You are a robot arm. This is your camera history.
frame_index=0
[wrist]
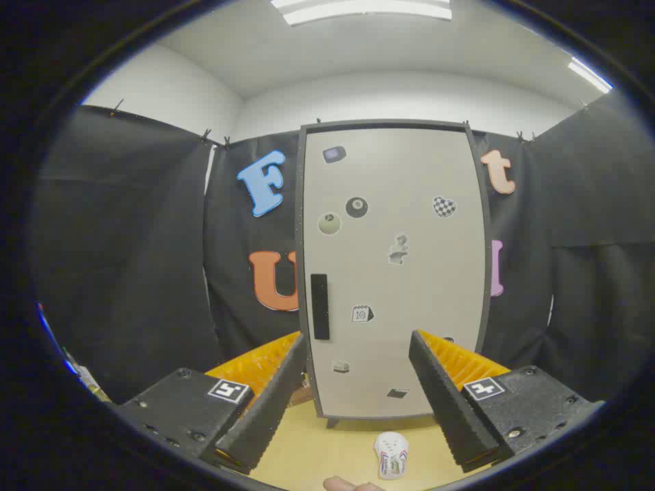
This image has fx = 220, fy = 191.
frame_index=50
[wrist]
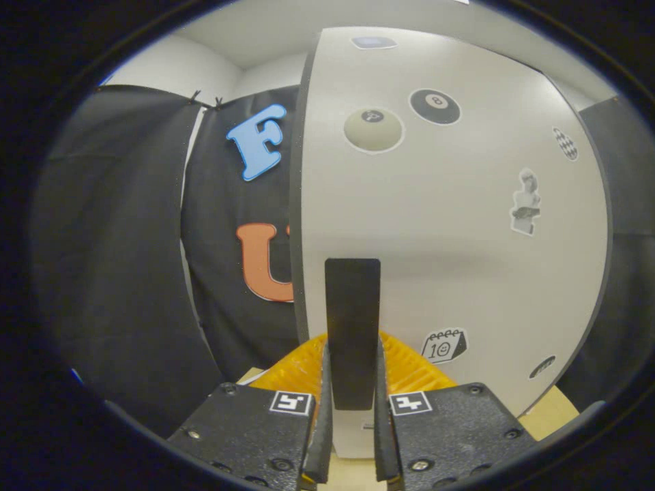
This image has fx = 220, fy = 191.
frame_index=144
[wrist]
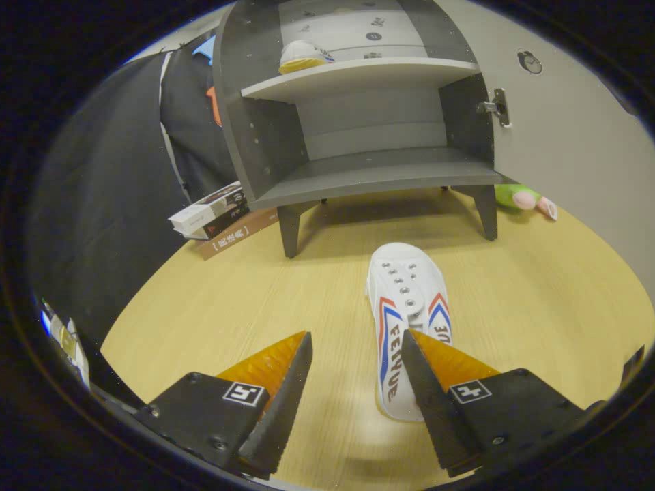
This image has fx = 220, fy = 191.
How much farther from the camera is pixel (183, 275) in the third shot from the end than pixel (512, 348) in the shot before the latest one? 0.799 m
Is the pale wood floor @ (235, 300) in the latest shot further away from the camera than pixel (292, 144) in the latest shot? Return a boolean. false
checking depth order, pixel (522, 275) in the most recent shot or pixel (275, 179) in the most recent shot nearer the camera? pixel (522, 275) in the most recent shot
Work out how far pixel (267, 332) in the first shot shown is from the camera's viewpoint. 1.040 m
